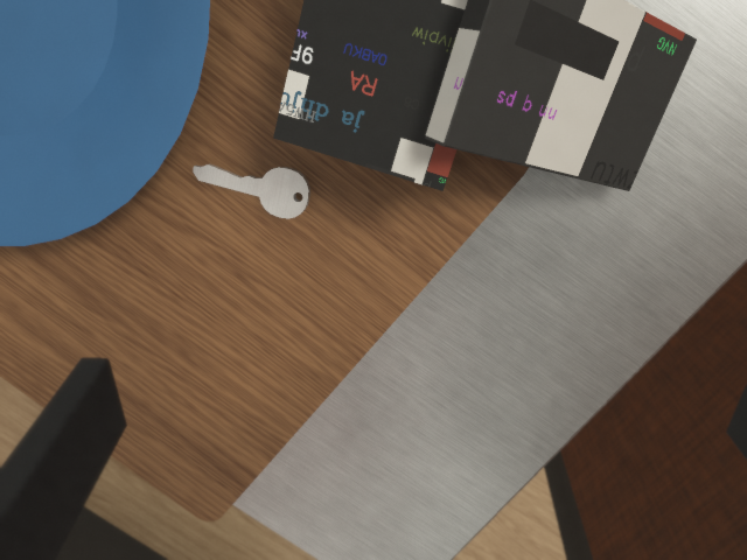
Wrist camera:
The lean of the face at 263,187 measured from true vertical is 85 deg.
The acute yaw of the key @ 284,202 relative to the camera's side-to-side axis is 14 deg.
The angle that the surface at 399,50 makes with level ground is 0 deg.
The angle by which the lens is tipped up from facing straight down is 19 deg.
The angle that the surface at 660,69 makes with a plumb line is 53 deg.
